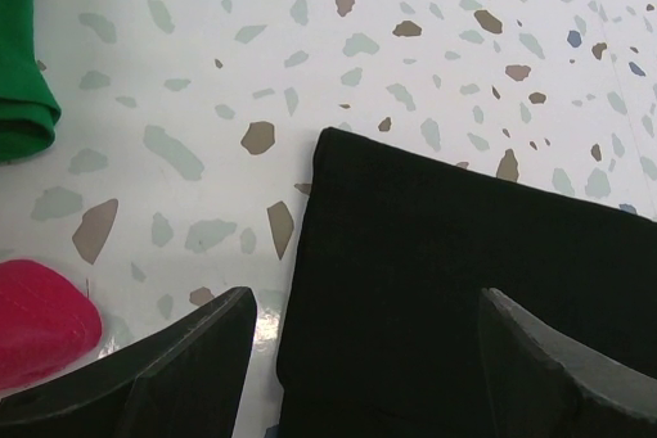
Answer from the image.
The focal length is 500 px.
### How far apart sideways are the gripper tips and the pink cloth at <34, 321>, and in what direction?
left by 105mm

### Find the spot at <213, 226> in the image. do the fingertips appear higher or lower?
lower

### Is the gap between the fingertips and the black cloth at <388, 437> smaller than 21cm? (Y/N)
Y

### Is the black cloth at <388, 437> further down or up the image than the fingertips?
down

